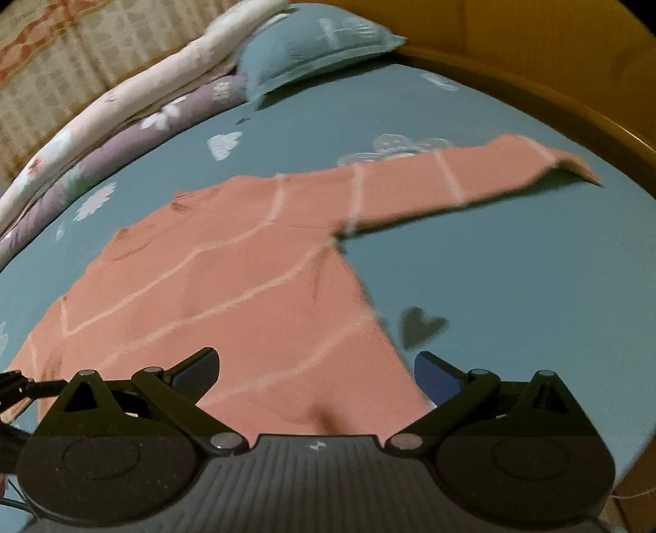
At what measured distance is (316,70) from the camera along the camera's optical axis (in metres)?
0.627

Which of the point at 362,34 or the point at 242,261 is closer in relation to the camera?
the point at 242,261

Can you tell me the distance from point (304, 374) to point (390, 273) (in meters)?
0.119

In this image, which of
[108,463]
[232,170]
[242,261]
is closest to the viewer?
[108,463]

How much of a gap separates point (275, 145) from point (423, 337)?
0.416 meters

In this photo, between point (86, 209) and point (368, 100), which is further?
point (86, 209)

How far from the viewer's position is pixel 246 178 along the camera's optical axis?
42.5cm

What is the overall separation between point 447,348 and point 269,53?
745 millimetres

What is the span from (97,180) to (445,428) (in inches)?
38.75

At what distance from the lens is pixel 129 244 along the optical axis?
0.411 meters

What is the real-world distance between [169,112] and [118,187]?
252 mm

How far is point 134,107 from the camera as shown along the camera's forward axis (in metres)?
0.631

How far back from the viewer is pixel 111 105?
593 mm

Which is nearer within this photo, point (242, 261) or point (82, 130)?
point (242, 261)

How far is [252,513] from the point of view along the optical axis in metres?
0.039

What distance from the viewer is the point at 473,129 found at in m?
0.395

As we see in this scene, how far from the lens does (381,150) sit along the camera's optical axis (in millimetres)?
410

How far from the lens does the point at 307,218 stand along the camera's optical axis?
1.095 ft

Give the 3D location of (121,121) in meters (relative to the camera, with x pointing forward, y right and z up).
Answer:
(0.646, -0.555, 0.451)

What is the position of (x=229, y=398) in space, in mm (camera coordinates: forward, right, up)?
(232, -72, -97)

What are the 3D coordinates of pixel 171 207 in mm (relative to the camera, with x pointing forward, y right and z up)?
(434, -231, 117)

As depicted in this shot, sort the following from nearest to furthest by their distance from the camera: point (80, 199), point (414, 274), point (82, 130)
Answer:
1. point (414, 274)
2. point (82, 130)
3. point (80, 199)

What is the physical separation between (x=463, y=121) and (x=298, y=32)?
0.487 meters
